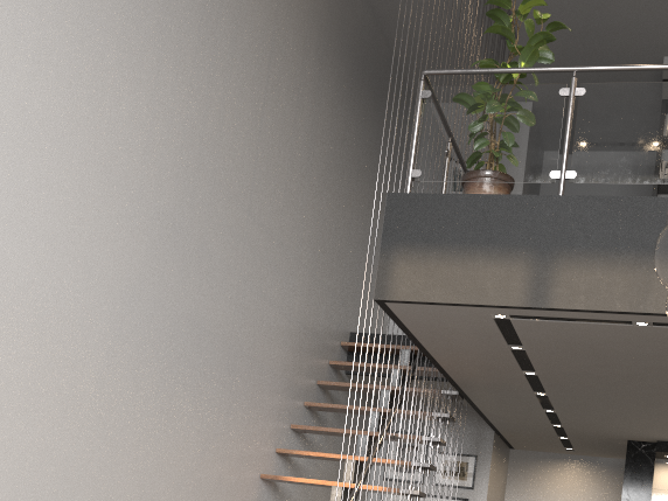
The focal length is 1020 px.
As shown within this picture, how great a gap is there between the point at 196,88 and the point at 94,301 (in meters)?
1.64

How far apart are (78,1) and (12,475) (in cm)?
220

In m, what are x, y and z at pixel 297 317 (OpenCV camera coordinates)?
(-0.28, 0.50, 7.86)

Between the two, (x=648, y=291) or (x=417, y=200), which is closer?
(x=648, y=291)

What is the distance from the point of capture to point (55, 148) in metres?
4.83

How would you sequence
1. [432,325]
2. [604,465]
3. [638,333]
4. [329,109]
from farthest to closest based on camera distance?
[604,465], [329,109], [432,325], [638,333]

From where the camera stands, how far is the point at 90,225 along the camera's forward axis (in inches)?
201

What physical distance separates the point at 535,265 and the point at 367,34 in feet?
14.5

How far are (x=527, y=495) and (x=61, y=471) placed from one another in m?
6.89

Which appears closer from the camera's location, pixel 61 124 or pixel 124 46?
pixel 61 124

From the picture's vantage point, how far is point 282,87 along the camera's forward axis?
7.47 m

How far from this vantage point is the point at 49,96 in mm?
4790

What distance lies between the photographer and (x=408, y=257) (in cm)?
561

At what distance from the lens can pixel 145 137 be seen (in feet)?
18.4

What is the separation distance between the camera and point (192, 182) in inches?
242

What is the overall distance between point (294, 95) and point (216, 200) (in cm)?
153

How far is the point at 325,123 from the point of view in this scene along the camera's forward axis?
8.35 metres

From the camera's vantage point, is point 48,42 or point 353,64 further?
point 353,64

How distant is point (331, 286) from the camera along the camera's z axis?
8.61 meters

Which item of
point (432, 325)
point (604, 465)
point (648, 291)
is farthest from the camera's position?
point (604, 465)

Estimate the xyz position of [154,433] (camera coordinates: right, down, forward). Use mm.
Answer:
(-1017, 1023, 5708)

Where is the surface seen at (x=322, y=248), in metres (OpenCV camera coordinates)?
(-0.09, -0.01, 8.38)

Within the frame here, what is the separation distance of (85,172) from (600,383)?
375 centimetres
